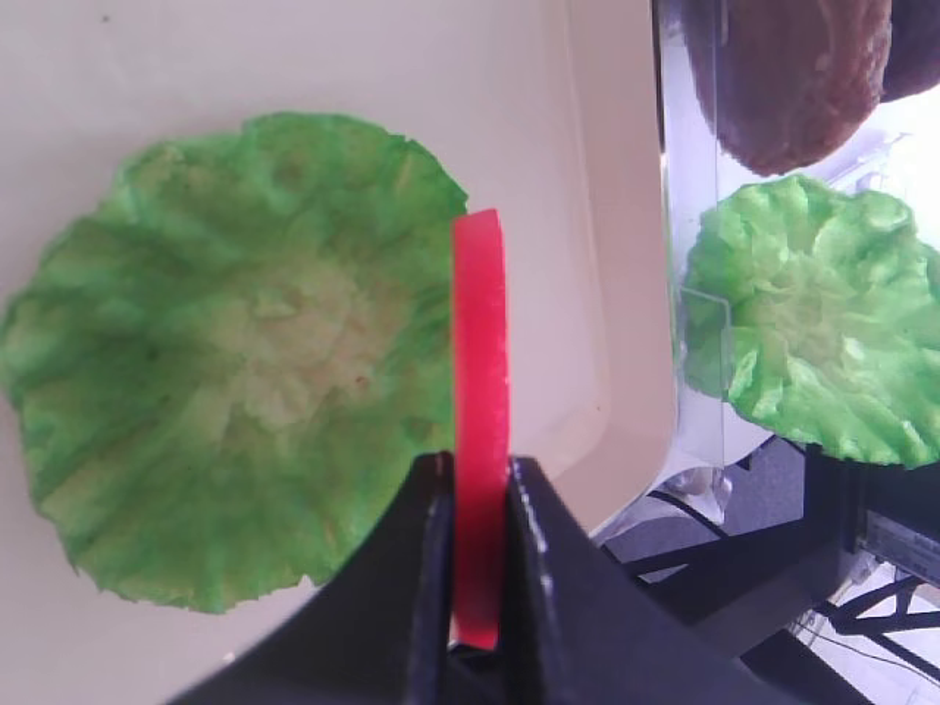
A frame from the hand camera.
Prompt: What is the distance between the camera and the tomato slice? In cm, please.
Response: 10.4

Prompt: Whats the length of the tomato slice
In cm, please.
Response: 6.4

